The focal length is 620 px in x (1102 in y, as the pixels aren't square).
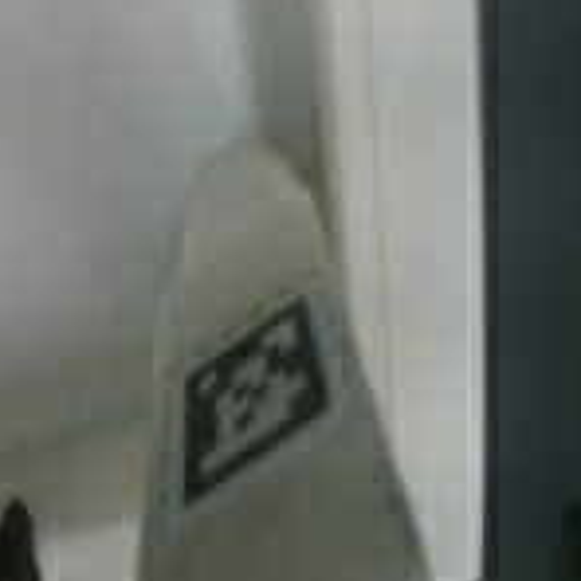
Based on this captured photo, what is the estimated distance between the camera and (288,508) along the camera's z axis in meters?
0.074

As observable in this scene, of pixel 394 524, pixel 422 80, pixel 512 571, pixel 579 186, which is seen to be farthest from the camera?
pixel 512 571

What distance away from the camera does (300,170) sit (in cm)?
14.6

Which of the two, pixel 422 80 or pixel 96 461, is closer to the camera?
pixel 422 80

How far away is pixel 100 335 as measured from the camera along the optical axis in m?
0.148

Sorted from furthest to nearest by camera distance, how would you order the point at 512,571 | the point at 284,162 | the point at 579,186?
the point at 512,571 → the point at 579,186 → the point at 284,162

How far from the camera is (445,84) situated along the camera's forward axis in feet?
0.394

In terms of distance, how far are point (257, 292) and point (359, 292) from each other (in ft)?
0.103

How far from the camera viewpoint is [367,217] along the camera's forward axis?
0.124 meters

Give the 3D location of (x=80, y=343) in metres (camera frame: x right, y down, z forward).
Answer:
(-0.051, 0.007, 0.148)

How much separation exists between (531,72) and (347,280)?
2.42 inches

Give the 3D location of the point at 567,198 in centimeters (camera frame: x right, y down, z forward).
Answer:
(7.1, -1.3, 16.4)

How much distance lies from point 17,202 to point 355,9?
0.263 ft

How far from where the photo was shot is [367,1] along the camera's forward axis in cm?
11.4

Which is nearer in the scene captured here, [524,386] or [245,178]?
[245,178]

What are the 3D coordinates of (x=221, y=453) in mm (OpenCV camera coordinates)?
(-9, 12, 84)

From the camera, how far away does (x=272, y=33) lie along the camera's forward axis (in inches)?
5.47

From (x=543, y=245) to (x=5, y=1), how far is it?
0.443 feet

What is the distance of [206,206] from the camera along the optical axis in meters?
0.135

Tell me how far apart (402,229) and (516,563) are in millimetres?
92

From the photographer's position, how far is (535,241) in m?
0.165

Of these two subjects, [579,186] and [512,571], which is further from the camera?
[512,571]
